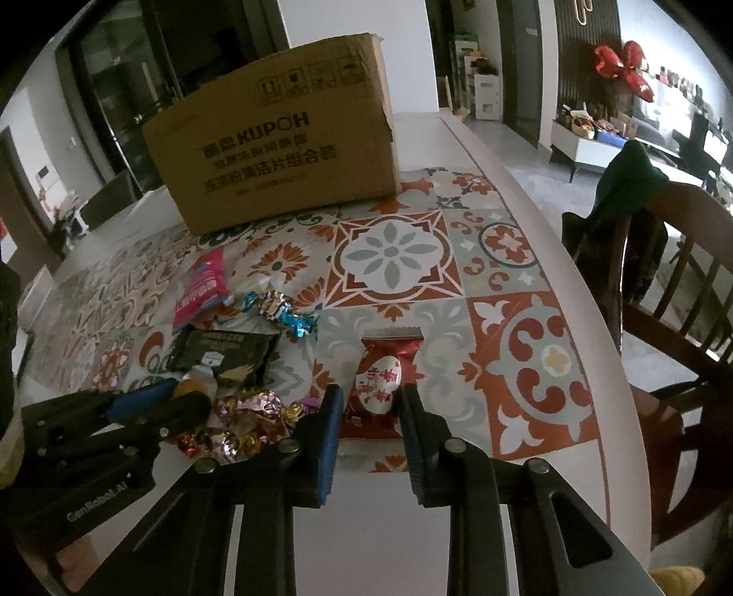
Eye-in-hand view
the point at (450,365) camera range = 14.2 cm.
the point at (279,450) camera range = 7.5 cm.
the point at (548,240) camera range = 18.3 cm.
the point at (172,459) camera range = 12.8 cm.
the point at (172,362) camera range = 16.5 cm.
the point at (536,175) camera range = 160.7 cm.
